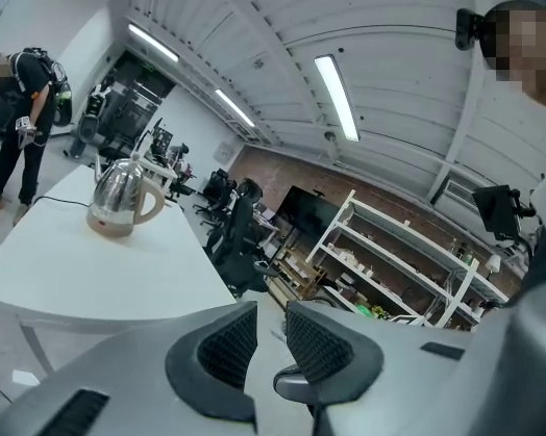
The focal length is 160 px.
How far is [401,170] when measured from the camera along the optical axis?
2358 millimetres

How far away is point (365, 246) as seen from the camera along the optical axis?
255.0cm

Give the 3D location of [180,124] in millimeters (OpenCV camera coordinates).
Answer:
(-2753, -2858, 3994)

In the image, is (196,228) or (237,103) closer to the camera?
(196,228)

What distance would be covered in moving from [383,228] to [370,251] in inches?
19.39

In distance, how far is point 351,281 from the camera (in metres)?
2.32

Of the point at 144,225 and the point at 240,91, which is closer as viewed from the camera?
the point at 144,225

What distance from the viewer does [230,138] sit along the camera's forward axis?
5.09m

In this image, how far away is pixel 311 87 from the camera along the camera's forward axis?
2.04 meters

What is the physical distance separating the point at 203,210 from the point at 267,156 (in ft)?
8.56

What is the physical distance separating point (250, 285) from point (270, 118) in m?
4.01

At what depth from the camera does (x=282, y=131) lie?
4.05 meters

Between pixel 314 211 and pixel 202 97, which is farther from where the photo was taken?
pixel 202 97

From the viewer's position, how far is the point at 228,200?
3.29m

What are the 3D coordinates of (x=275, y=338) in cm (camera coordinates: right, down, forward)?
(3.0, 128.0, 141.3)

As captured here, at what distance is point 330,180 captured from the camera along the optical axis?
343.4 cm

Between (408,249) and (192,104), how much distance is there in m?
6.42
